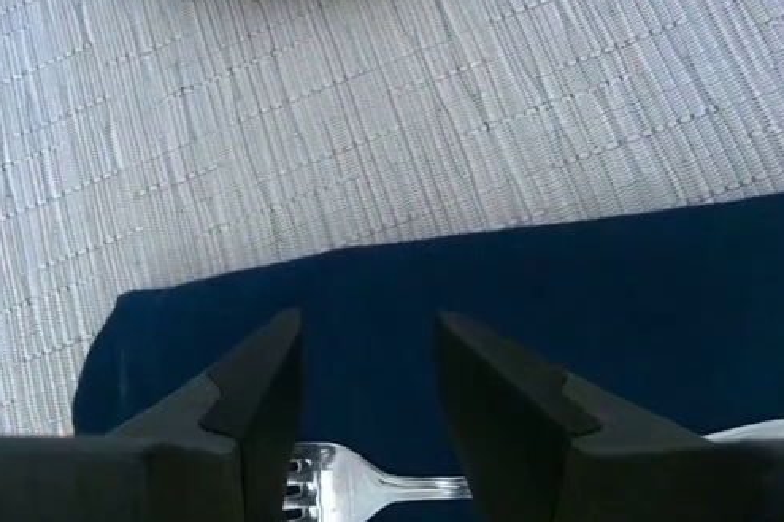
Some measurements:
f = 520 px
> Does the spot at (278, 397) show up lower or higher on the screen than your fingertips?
lower
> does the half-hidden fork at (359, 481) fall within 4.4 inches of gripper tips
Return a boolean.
true
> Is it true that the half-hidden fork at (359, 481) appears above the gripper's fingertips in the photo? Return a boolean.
false
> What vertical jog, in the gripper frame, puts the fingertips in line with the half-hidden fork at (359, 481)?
2.6 inches down
